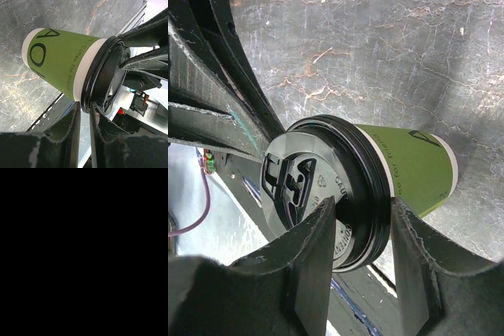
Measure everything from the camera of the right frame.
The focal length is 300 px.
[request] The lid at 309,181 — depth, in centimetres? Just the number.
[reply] 15.7
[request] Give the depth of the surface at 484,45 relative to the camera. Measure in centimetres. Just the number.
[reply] 19.7
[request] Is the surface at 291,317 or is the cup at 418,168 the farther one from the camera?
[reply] cup at 418,168
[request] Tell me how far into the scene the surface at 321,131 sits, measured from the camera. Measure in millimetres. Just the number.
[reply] 155
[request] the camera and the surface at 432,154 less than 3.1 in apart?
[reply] nope
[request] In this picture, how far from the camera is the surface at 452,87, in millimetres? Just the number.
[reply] 219
